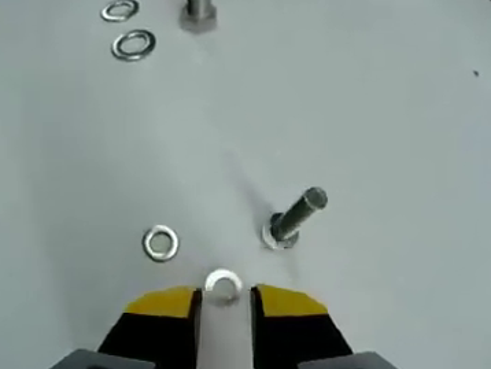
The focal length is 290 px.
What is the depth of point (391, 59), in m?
0.228
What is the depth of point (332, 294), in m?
0.135
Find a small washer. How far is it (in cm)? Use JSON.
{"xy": [161, 231], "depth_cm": 14.7}
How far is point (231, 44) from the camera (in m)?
0.217
